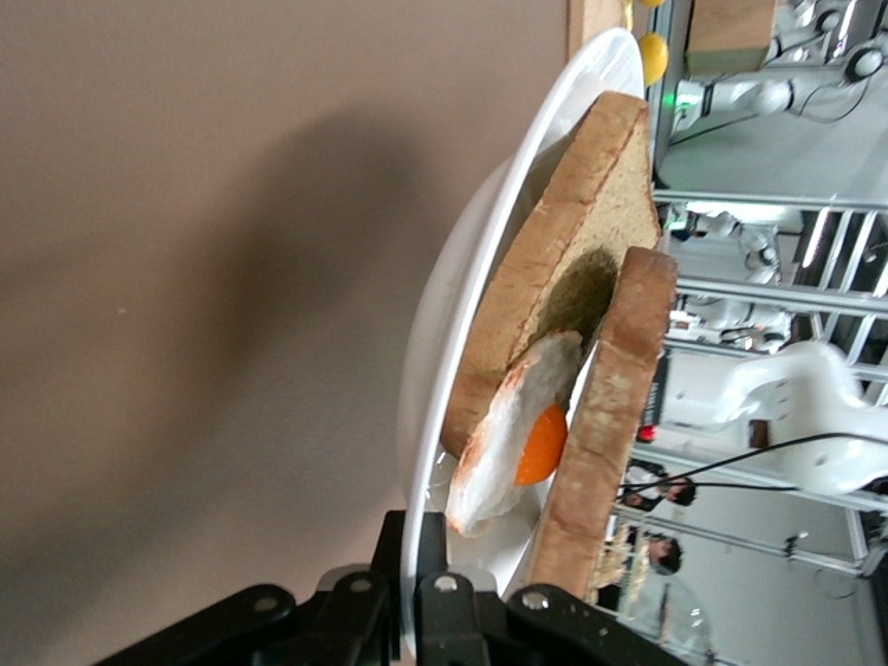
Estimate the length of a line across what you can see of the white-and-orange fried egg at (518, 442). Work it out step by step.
Actual span ≈ 7.7 cm
Opposite edges: (466, 534), (579, 336)
Apparent span = √((579 − 466)² + (534 − 336)²) = 228 px
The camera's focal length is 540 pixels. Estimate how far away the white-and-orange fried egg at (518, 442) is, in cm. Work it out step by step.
Depth = focal length × actual span / apparent span = 540 × 7.7 / 228 = 18.2 cm
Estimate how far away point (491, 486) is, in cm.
17.6
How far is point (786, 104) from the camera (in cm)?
217.9
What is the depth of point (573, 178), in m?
0.162
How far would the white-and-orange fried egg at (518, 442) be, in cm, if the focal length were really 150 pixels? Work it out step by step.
Depth = focal length × actual span / apparent span = 150 × 7.7 / 228 = 5.1 cm
